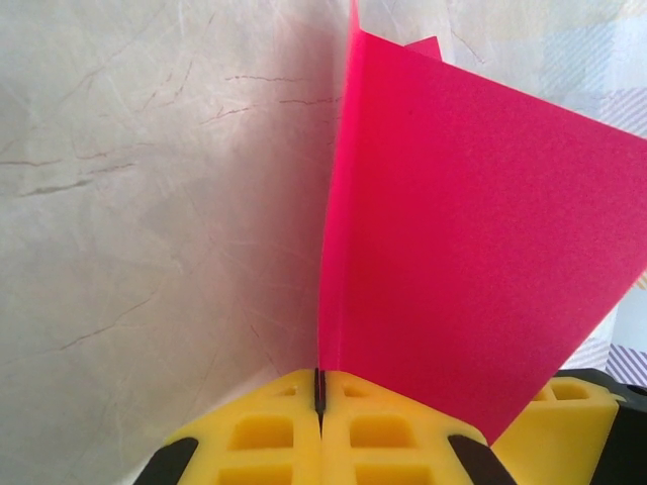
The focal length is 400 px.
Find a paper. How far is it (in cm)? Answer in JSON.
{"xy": [486, 226], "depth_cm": 9.3}
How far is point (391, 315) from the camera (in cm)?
10.4
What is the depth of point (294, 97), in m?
0.095
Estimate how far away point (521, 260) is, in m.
0.092
